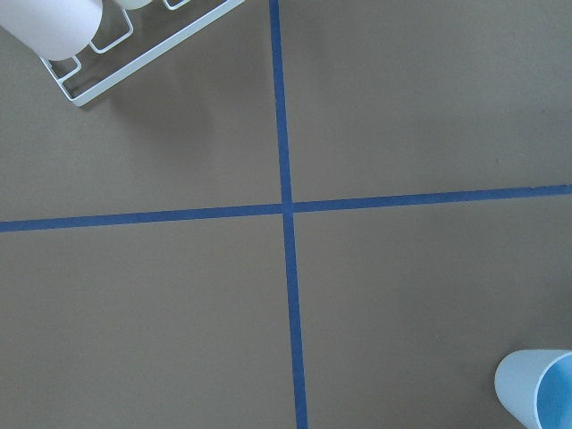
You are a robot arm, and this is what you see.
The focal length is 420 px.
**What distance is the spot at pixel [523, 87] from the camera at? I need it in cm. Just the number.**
41

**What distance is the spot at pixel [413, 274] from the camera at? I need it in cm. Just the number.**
38

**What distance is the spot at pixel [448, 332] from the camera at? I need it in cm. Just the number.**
37

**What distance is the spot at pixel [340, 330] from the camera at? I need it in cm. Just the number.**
37

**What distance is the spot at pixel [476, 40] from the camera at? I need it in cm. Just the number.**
42

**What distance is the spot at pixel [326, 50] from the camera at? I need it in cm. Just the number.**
42

